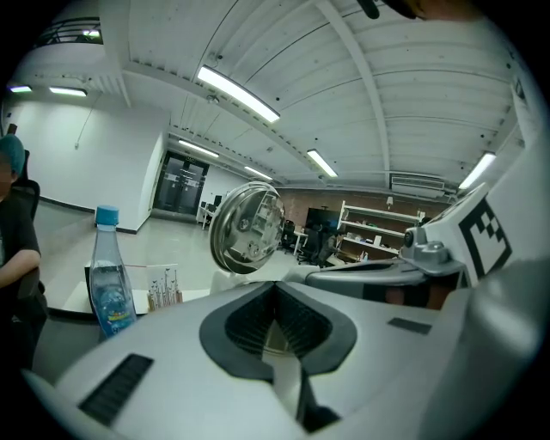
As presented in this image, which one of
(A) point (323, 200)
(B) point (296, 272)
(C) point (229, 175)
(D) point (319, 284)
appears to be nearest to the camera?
(D) point (319, 284)

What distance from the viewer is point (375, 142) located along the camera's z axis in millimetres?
1803

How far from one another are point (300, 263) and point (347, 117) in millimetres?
3413

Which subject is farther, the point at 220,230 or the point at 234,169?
the point at 234,169

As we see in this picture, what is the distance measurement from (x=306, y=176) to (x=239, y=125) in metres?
2.780

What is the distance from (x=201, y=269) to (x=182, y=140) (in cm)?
321.3

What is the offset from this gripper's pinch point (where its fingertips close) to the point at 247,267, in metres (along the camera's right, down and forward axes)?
(-0.044, 0.012, 0.058)

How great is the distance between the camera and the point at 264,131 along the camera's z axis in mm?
2311

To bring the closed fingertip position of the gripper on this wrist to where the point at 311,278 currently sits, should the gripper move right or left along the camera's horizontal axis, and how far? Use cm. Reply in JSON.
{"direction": "right", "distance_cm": 2.8}

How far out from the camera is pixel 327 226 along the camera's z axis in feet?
12.448

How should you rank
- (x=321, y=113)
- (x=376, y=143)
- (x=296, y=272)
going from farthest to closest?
(x=376, y=143)
(x=321, y=113)
(x=296, y=272)

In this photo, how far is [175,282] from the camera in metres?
0.306

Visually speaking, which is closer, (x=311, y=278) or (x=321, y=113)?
(x=311, y=278)

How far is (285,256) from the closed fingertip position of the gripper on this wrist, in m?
3.863

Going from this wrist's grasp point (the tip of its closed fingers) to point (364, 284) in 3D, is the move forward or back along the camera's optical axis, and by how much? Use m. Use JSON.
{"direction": "back", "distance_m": 0.028}

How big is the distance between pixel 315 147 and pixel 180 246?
3.751 meters

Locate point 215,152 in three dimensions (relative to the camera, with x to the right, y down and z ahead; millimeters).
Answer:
(-1696, -1945, 3333)

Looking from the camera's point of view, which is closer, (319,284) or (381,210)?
(319,284)

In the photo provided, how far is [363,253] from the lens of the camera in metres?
2.814

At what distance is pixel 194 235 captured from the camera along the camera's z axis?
11.332 ft

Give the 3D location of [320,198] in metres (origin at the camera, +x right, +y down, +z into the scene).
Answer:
(1.619, -0.753, 4.367)

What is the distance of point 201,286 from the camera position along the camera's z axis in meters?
1.516

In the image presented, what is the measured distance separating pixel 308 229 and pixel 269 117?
344.2 cm

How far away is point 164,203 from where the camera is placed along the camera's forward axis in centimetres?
389.1

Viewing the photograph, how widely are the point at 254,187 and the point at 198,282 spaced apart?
1994mm

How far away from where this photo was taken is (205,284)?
160.8cm

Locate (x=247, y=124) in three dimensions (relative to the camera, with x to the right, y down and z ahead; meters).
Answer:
(-0.487, -1.797, 2.096)
